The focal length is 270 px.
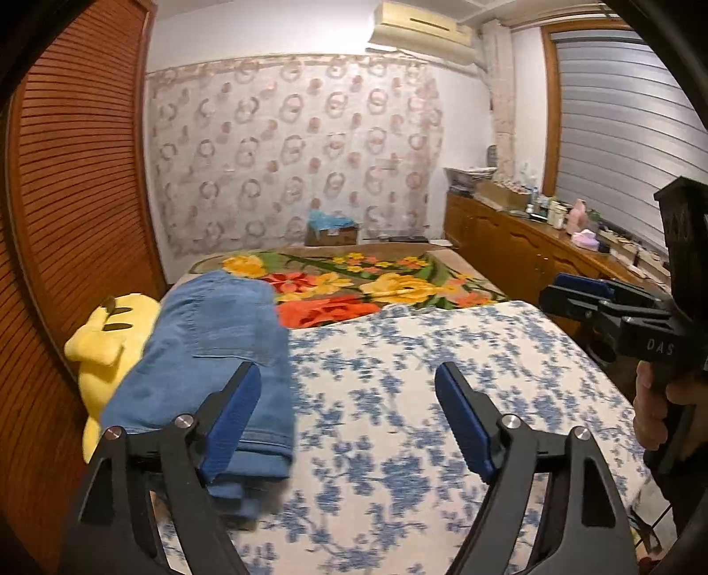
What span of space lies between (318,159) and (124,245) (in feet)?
4.66

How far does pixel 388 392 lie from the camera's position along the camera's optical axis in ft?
1.03

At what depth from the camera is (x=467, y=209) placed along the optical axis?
5.999 feet

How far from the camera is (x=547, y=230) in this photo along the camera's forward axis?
1.23m

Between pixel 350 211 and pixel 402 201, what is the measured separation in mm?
417

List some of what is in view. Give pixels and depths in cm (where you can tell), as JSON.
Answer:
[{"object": "blue-flowered sheet", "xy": [398, 398], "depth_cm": 30.4}, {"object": "yellow plush toy", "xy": [106, 341]}, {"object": "pants", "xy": [213, 354], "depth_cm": 22.4}, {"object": "bed", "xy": [509, 354], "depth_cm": 36.5}, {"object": "wooden worktop", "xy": [546, 228], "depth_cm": 127.5}]

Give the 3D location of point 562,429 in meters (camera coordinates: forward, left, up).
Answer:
(0.236, -0.270, -0.164)

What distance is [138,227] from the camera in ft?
2.70

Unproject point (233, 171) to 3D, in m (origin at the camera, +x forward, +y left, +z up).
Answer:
(1.645, 0.786, 0.882)

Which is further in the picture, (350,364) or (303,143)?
(303,143)

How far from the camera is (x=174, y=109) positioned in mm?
1282

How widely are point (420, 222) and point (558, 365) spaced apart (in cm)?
190.7

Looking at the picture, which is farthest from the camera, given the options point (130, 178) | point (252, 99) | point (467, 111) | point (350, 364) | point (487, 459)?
point (467, 111)

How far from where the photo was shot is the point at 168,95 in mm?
1210

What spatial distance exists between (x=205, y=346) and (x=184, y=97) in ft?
6.65

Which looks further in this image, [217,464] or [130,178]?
[130,178]

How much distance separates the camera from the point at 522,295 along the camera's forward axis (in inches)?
55.71

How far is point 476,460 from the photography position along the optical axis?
0.217 feet
